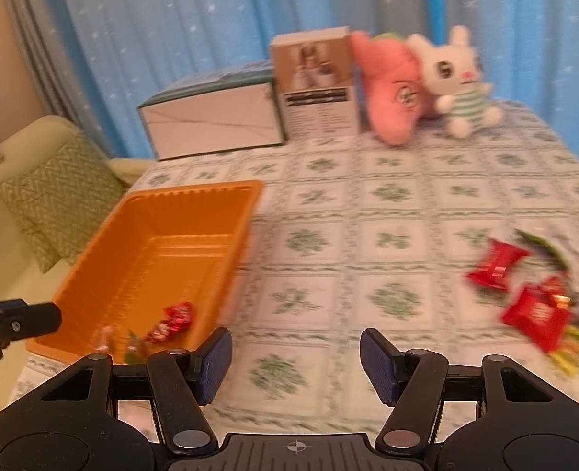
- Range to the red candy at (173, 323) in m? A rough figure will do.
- 0.35m.
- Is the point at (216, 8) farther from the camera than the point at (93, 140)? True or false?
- False.
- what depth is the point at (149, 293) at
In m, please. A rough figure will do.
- 0.42m.
